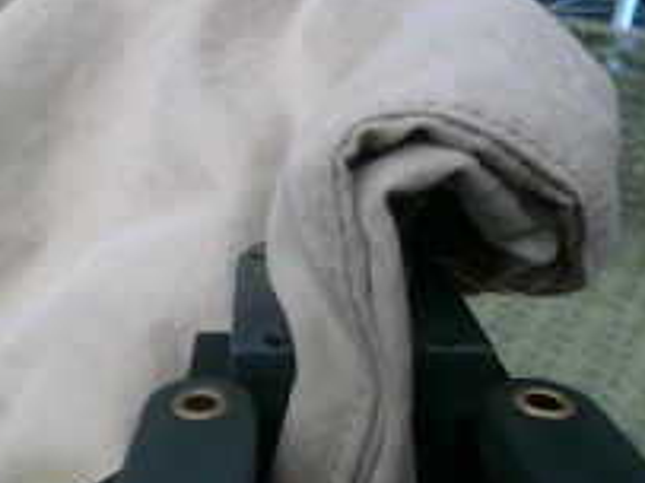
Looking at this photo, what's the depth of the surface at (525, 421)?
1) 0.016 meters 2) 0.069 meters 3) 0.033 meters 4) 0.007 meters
2
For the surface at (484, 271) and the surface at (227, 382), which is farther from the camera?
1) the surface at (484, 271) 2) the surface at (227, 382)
1
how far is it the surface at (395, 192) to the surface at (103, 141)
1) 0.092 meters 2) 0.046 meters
1
